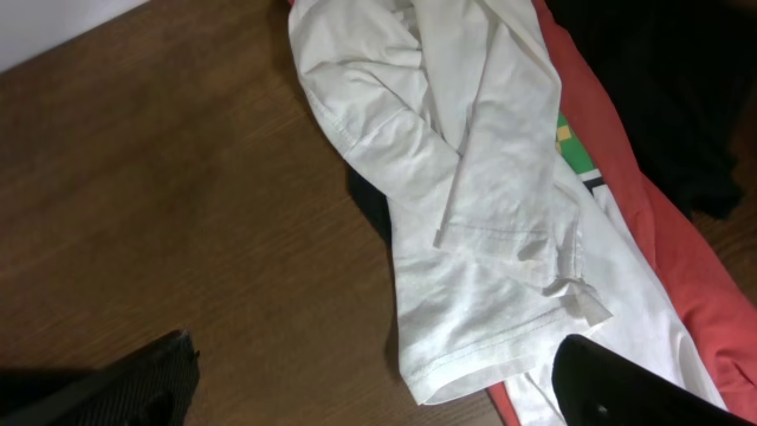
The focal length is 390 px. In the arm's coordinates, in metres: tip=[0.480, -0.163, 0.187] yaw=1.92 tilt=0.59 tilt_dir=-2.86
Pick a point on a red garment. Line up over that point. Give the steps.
Red garment: at (716, 311)
Where the gripper would land: (364, 298)
Offset right in the image ≈ 0.243 m
Offset up in the image ≈ -0.007 m
Image right, in the arm's axes = (cos(yaw), sin(yaw)) = (cos(1.92), sin(1.92)) = (-0.342, 0.940)
Image up, in the arm's axes = (-sin(yaw), cos(yaw)) = (-0.940, -0.342)
Move = offset right × image right + offset up × image up = 0.243 × (-0.342, 0.940) + (-0.007) × (-0.940, -0.342) = (-0.077, 0.231) m
Target = tip + move = (0.480, -0.163) + (-0.077, 0.231) = (0.403, 0.068) m
Distance to move = √((-0.077)² + 0.231²) = 0.243 m
Lined up already (within 0.02 m)? 0.243 ≥ 0.02, so no
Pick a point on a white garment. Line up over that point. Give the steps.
White garment: at (429, 81)
Where the gripper would land: (364, 298)
Offset right in the image ≈ 0.044 m
Offset up in the image ≈ 0.152 m
Image right, in the arm's axes = (cos(yaw), sin(yaw)) = (cos(1.92), sin(1.92)) = (-0.342, 0.940)
Image up, in the arm's axes = (-sin(yaw), cos(yaw)) = (-0.940, -0.342)
Move = offset right × image right + offset up × image up = 0.044 × (-0.342, 0.940) + 0.152 × (-0.940, -0.342) = (-0.158, -0.011) m
Target = tip + move = (0.480, -0.163) + (-0.158, -0.011) = (0.322, -0.174) m
Distance to move = √((-0.158)² + (-0.011)²) = 0.158 m
Lined up already (within 0.02 m)? 0.158 ≥ 0.02, so no
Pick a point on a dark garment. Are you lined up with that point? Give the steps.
Dark garment: at (668, 49)
Where the gripper would land: (364, 298)
Offset right in the image ≈ 0.240 m
Offset up in the image ≈ 0.196 m
Image right, in the arm's axes = (cos(yaw), sin(yaw)) = (cos(1.92), sin(1.92)) = (-0.342, 0.940)
Image up, in the arm's axes = (-sin(yaw), cos(yaw)) = (-0.940, -0.342)
Move = offset right × image right + offset up × image up = 0.240 × (-0.342, 0.940) + 0.196 × (-0.940, -0.342) = (-0.266, 0.159) m
Target = tip + move = (0.480, -0.163) + (-0.266, 0.159) = (0.214, -0.004) m
Distance to move = √((-0.266)² + 0.159²) = 0.310 m
Lined up (within 0.02 m)? 0.310 ≥ 0.02, so no
